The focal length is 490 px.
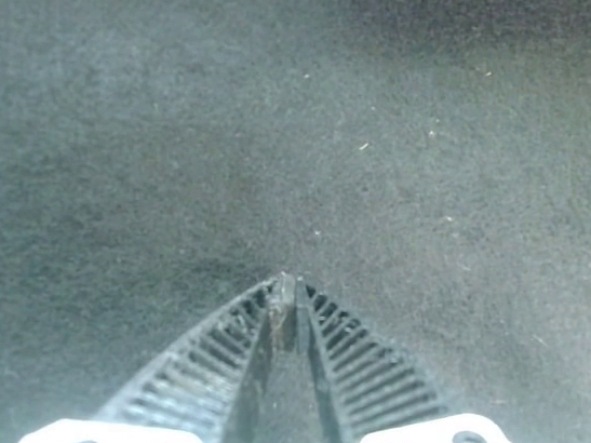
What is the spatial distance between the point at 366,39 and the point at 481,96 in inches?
1.82

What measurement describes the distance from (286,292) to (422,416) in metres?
0.049

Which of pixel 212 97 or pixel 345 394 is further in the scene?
pixel 212 97

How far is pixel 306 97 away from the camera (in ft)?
0.570

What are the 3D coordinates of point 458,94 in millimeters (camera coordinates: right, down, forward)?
(59, -46, 172)

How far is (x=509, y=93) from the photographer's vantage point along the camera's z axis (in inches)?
6.77

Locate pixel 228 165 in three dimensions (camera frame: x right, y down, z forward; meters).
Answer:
(-0.022, -0.018, 0.161)

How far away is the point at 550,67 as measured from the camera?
173mm

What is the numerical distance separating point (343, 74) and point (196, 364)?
11.9cm

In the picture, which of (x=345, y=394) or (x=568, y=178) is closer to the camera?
(x=345, y=394)

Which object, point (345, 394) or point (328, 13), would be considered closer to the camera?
point (345, 394)

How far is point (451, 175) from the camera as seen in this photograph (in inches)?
6.59

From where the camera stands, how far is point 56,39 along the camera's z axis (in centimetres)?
16.7

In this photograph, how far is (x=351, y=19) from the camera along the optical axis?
17.4 cm

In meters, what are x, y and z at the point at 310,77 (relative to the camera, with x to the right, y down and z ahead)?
(0.005, -0.052, 0.175)

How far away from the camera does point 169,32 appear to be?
0.173 meters

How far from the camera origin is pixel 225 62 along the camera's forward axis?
0.174 meters

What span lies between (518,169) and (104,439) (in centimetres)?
15.1

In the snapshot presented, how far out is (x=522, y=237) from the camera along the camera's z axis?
164mm

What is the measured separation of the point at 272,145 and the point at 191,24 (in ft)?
0.171
